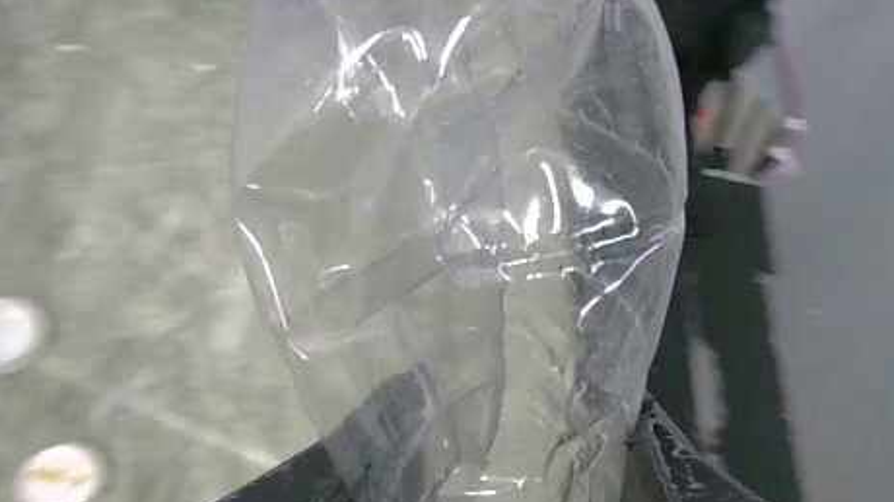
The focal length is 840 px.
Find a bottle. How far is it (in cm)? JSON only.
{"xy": [457, 150], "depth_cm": 8.8}
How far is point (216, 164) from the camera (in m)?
0.437
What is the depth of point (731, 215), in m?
0.520
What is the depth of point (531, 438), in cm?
10.5
